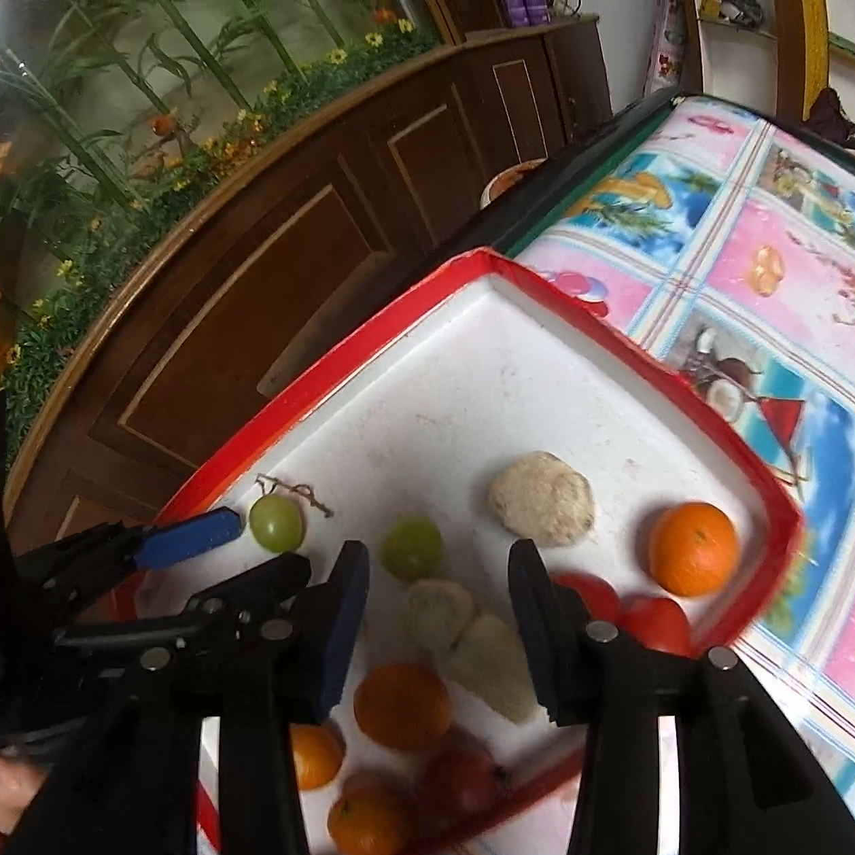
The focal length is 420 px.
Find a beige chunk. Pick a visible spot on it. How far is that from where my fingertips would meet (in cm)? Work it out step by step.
Where the fingertips would meet: pixel (439, 563), depth ≈ 12.9 cm
Beige chunk: pixel (540, 498), depth ≈ 14.1 cm
Ahead = object depth − fingertip depth = 14.1 − 12.9 = 1.2 cm
Right of the fingertips ≈ 3.5 cm
Down from the fingertips ≈ -1.9 cm
Total distance = √(ahead² + right² + down²) = √(1.2² + 3.5² + (-1.9)²) = 4.2 cm
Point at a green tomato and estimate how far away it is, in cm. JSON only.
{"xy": [276, 522], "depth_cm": 17.7}
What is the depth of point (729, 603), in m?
0.123
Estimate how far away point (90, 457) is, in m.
0.625
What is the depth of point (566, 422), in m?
0.177
